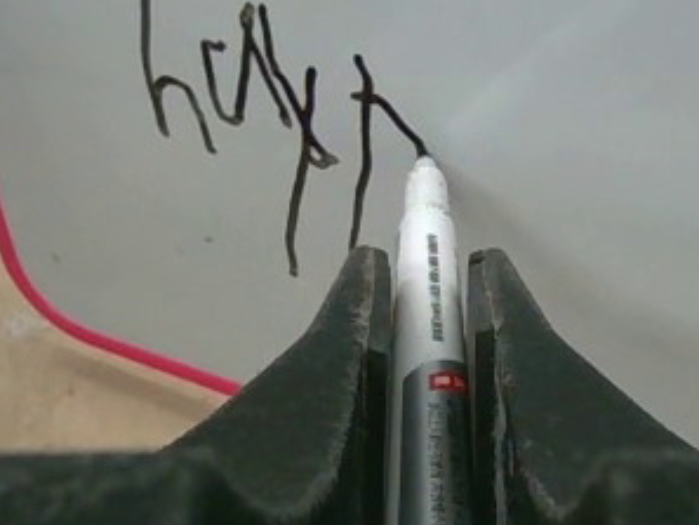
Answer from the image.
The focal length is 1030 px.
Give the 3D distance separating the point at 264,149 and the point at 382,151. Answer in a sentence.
It comes to 3.0 cm.
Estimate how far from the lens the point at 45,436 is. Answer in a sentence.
I'd say 31.5 cm.
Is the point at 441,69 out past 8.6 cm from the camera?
Yes
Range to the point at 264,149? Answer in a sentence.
The point at 264,149 sits about 22.6 cm away.
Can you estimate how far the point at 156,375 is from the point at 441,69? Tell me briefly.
About 16.4 cm, straight-line.
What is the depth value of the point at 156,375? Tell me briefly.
Depth: 31.8 cm.
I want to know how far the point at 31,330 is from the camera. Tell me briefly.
Around 33.6 cm.
